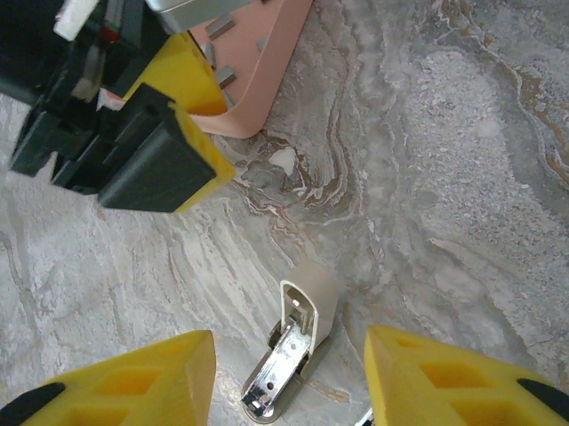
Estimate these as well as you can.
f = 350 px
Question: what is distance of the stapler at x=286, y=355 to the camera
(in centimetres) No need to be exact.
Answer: 19 centimetres.

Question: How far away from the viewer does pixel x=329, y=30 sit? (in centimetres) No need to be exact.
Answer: 26 centimetres.

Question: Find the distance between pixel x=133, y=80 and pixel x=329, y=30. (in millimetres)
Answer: 149 millimetres.

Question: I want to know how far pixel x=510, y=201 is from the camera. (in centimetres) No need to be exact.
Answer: 19 centimetres.

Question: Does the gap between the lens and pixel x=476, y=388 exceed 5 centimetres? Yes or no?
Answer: Yes.

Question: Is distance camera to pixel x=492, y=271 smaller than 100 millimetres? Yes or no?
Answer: No.

